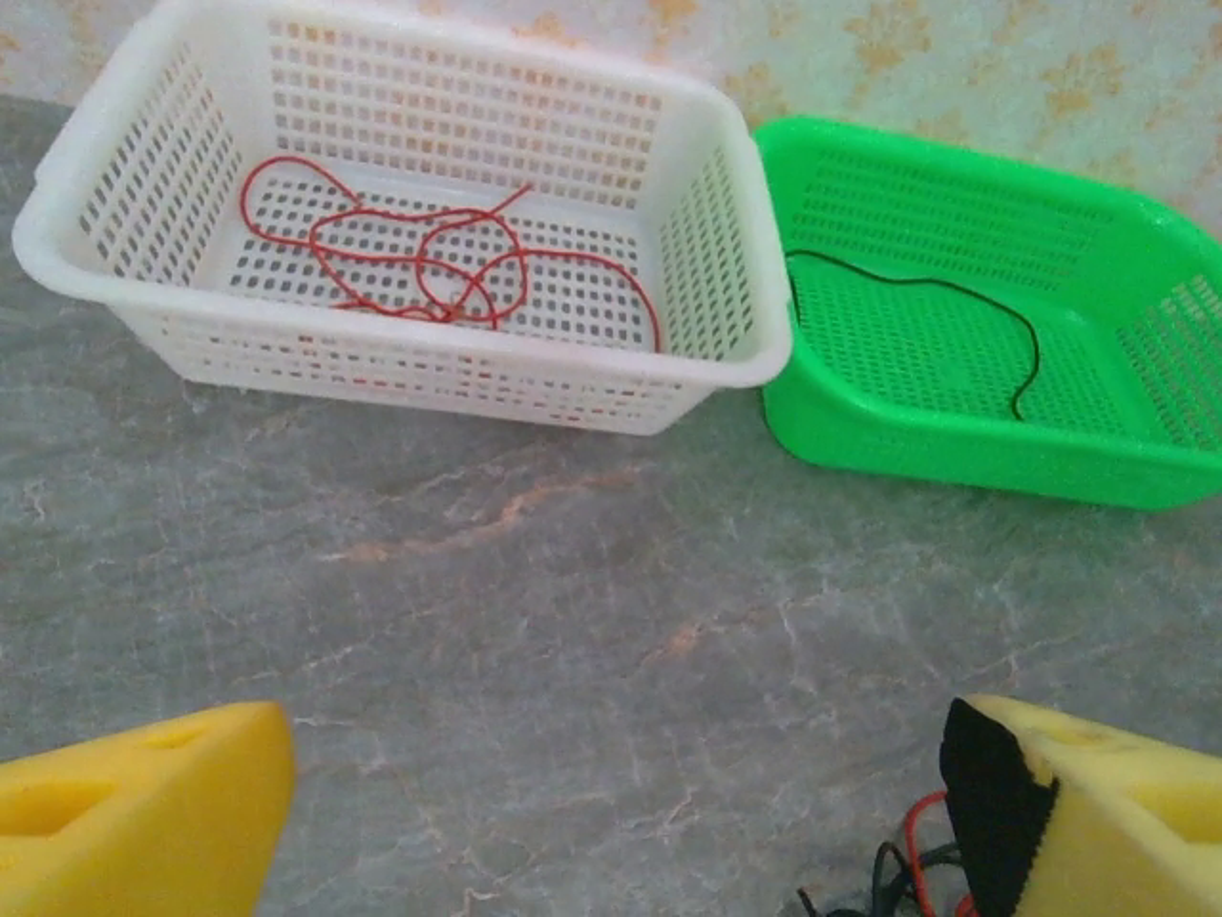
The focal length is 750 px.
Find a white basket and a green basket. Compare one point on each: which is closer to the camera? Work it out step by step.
White basket: pixel (430, 113), depth ≈ 49.5 cm
Green basket: pixel (1096, 329), depth ≈ 60.6 cm
Compare the depths: 49.5 < 60.6
Closer: white basket
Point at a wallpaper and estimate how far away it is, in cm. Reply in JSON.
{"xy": [1096, 86], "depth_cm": 50.6}
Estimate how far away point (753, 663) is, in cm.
38.7
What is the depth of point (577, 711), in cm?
35.4
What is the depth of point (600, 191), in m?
0.538
